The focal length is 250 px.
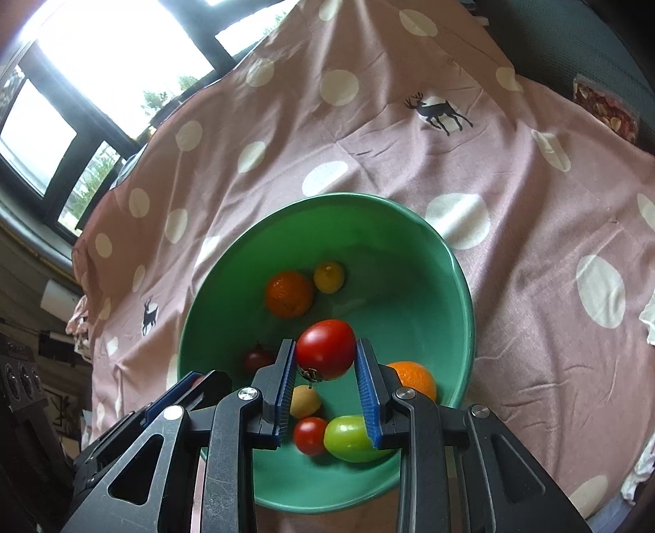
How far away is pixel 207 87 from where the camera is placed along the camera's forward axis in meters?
0.390

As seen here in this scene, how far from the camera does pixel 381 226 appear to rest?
0.171 meters

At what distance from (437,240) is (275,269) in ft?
0.480

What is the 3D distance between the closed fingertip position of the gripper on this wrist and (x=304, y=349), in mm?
20

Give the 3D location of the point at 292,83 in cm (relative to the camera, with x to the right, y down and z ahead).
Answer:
(-6.3, -36.4, 35.9)

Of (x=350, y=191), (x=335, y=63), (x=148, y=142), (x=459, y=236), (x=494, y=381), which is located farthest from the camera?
(x=148, y=142)

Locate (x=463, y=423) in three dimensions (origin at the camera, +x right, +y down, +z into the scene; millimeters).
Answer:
(46, 47, 65)

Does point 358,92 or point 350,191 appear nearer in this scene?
point 350,191

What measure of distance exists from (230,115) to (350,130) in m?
0.258

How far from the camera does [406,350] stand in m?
0.174

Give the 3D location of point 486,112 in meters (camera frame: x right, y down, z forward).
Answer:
(0.229, -0.240, 0.245)

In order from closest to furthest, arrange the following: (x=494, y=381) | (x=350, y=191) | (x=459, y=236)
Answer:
(x=494, y=381), (x=459, y=236), (x=350, y=191)

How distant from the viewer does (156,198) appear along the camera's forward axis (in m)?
0.454

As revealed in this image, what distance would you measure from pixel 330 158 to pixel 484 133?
22.4cm

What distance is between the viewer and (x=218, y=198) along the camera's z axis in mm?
405

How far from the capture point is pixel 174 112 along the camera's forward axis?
399 millimetres

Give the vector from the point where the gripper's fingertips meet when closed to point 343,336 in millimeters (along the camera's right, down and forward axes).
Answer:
(7, -11, -14)

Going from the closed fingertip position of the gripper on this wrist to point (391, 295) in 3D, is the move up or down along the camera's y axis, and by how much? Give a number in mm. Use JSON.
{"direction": "up", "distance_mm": 25}

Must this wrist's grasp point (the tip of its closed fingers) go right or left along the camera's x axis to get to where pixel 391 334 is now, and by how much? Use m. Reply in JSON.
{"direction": "right", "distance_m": 0.049}

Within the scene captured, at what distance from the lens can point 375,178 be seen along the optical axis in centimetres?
27.6

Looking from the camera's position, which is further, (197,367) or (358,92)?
(358,92)

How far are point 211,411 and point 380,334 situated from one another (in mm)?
144

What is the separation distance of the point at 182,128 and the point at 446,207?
0.533 metres

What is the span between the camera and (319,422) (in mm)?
161

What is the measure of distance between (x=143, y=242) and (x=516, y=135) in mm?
758

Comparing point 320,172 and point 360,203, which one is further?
point 320,172

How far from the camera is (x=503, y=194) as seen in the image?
197 mm
